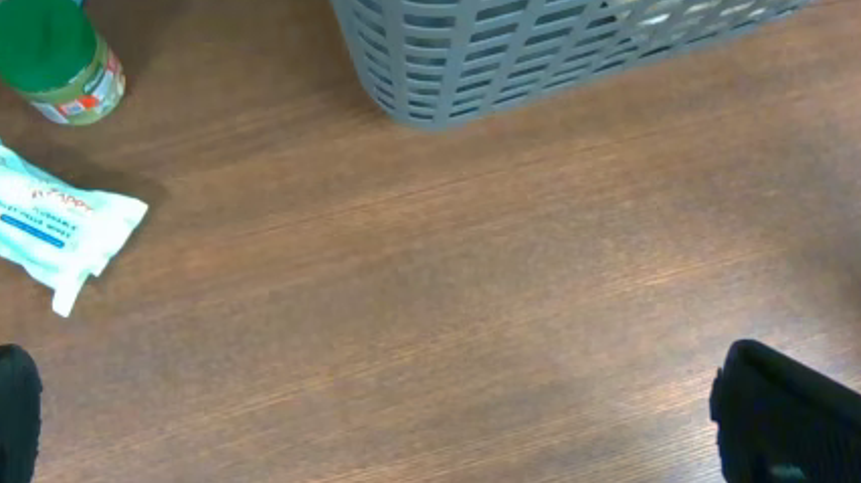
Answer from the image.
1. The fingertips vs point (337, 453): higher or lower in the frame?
higher
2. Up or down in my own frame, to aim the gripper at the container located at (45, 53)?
down
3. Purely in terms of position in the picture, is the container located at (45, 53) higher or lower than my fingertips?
higher
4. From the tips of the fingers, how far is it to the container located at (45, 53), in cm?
40.1 centimetres
